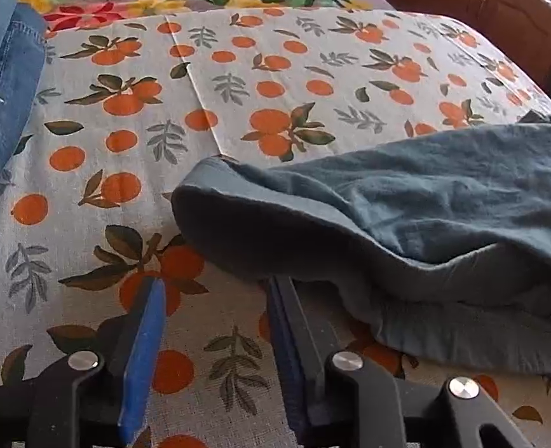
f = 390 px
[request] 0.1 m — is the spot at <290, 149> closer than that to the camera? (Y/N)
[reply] N
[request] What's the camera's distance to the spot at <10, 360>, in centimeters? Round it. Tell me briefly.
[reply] The estimated depth of the spot at <10, 360> from the camera is 13 cm.
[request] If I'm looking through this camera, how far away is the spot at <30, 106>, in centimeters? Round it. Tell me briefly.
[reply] The spot at <30, 106> appears at a camera distance of 21 cm.
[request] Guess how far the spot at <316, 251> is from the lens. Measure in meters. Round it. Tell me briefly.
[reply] The spot at <316, 251> lies at roughly 0.17 m from the camera.
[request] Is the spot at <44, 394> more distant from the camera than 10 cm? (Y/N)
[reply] N
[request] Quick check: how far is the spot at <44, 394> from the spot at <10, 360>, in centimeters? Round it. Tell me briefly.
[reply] As the crow flies, the spot at <44, 394> to the spot at <10, 360> is 10 cm.
